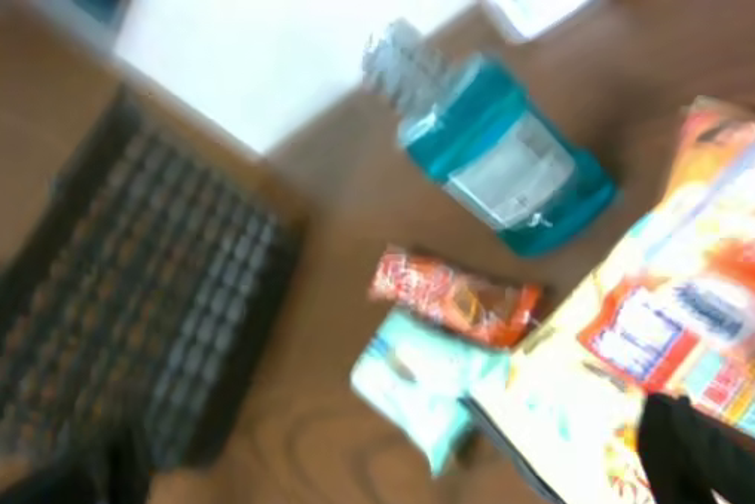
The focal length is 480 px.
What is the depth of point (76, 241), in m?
0.455
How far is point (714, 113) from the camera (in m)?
0.217
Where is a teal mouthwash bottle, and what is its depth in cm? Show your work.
Pixel: (486, 147)
Opposite edges: (430, 179), (523, 89)
Size in pixels = √((523 − 430)² + (179 − 89)²) = 129 px
True size ≈ 6.8 cm
Distance = focal length × true size / size in pixels = 480 × 6.8 / 129 = 25.3 cm
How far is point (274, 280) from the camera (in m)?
0.617
